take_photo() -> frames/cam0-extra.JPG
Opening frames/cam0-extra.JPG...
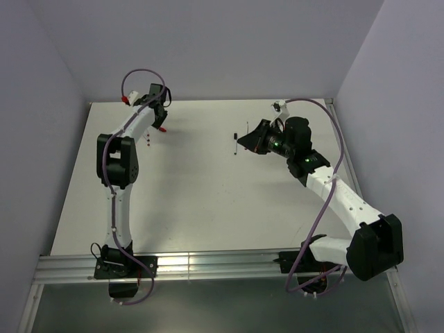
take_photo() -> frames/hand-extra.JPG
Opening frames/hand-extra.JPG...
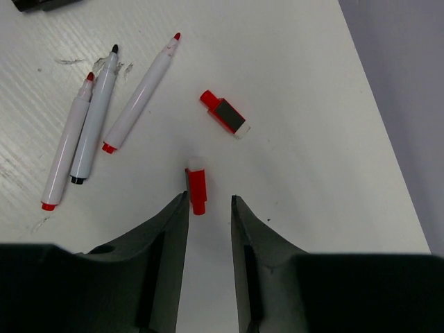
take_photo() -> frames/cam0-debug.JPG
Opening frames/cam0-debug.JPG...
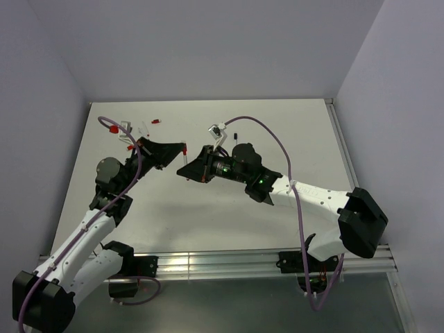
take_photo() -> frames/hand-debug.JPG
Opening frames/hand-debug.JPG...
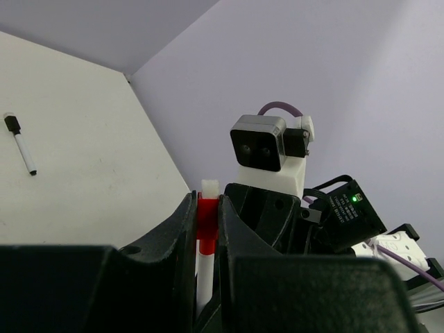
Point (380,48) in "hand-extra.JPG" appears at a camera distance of 216 mm.
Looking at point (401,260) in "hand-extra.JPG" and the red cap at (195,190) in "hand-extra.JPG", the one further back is the red cap at (195,190) in "hand-extra.JPG".
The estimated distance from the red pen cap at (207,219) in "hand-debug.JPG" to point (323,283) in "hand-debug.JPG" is 112 mm.
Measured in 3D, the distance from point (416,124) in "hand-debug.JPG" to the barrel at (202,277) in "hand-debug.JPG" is 757 mm.
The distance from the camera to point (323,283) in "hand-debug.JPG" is 32 mm.
